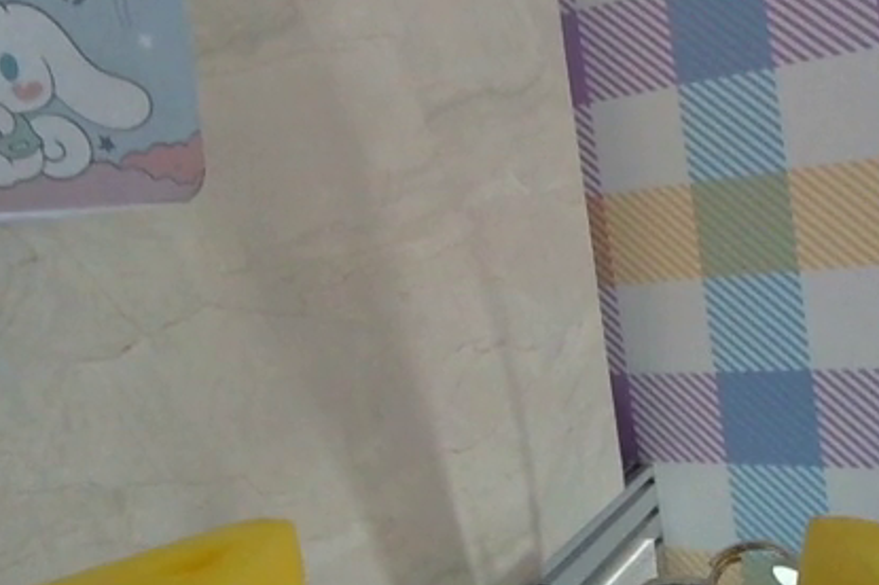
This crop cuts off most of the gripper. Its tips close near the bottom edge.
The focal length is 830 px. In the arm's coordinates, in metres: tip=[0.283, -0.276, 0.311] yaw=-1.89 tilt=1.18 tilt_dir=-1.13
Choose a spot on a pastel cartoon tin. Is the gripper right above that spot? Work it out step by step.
Pastel cartoon tin: pixel (3, 13)
Where the gripper would land: left of the image
Gap right in the image ≈ 0.031 m
Gap up in the image ≈ 0.144 m
Image right, in the arm's axes = (cos(yaw), sin(yaw)) = (cos(-1.89), sin(-1.89)) = (-0.314, -0.949)
Image up, in the arm's axes = (-sin(yaw), cos(yaw)) = (0.949, -0.314)
Move = gap right × image right + gap up × image up = 0.031 × (-0.314, -0.949) + 0.144 × (0.949, -0.314) = (0.127, -0.075) m
Target = tip + move = (0.283, -0.276) + (0.127, -0.075) = (0.410, -0.351) m
Distance to move = √(0.127² + (-0.075)²) = 0.147 m
Lined up (within 0.02 m)? 0.147 ≥ 0.02, so no
